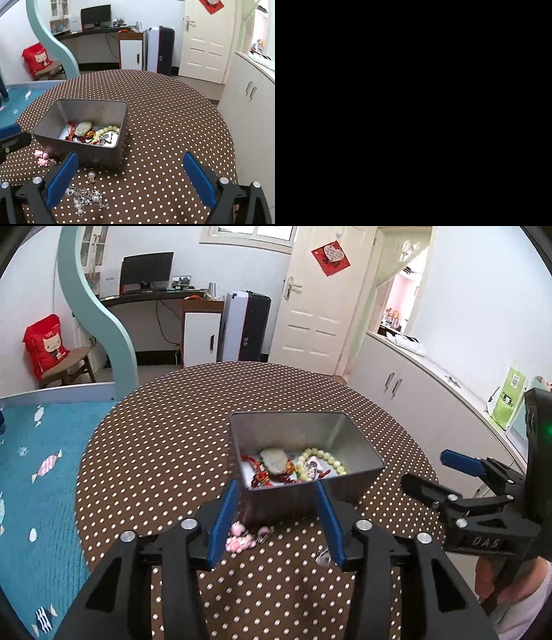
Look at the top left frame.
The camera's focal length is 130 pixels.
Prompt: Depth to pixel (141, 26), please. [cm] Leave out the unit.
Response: 175.7

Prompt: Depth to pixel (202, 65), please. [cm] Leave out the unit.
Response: 190.2

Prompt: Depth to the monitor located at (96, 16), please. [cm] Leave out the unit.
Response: 162.1

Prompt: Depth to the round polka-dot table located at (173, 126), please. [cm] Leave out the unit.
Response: 27.0

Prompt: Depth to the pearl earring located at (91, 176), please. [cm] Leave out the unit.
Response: 17.6

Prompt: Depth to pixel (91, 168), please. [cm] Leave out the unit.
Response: 19.5

